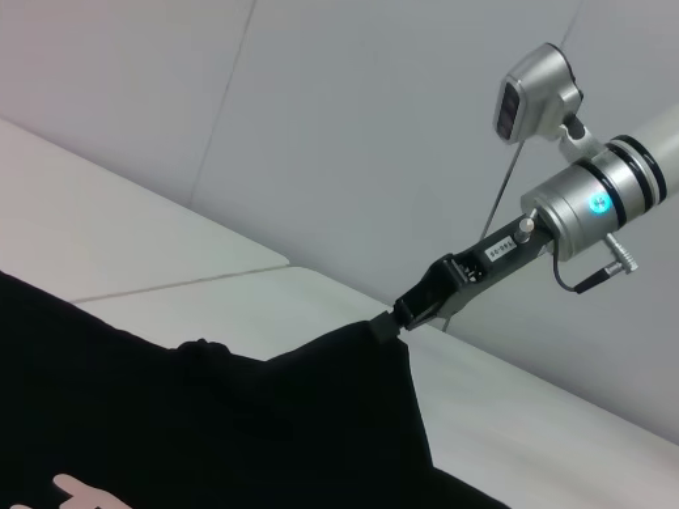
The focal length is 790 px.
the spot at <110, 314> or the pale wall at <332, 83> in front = the spot at <110, 314>
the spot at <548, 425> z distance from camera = 70.7 cm
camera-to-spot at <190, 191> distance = 96.9 cm
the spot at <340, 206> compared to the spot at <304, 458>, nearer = the spot at <304, 458>
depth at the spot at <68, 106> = 101.7 cm
